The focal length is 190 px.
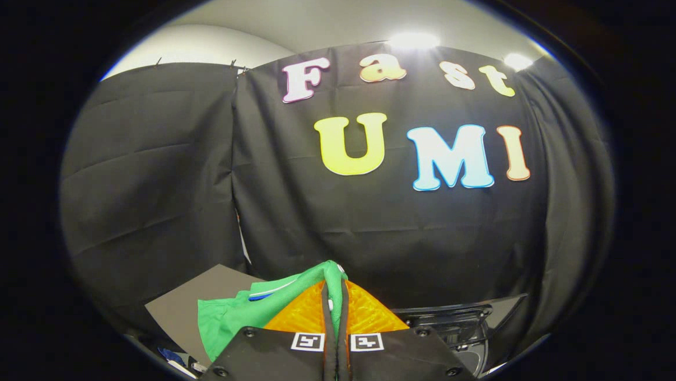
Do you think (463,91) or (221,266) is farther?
(463,91)

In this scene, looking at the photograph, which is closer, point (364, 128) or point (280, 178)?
point (364, 128)

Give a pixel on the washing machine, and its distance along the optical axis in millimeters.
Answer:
[457, 327], 191 millimeters

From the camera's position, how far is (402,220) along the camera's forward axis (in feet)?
2.55

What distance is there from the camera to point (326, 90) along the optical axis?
2.784 feet

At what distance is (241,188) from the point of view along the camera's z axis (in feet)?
2.99

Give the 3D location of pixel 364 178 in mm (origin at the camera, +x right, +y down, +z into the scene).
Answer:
(116, -63, 834)

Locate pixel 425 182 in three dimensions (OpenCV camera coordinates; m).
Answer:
(0.364, -0.042, 0.736)

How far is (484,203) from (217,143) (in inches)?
51.80

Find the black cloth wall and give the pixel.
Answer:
(369, 222)

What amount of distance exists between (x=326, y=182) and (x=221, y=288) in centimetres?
66.3

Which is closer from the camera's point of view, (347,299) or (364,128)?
(347,299)

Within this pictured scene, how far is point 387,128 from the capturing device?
31.18 inches

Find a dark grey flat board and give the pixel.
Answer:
(186,303)

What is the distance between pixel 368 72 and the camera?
789 millimetres

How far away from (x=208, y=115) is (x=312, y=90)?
0.57 metres

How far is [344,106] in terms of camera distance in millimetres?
838

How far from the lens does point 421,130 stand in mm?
726

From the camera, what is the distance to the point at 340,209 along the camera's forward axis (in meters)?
0.87

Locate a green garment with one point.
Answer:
(235, 317)

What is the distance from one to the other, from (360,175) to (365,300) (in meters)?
0.76
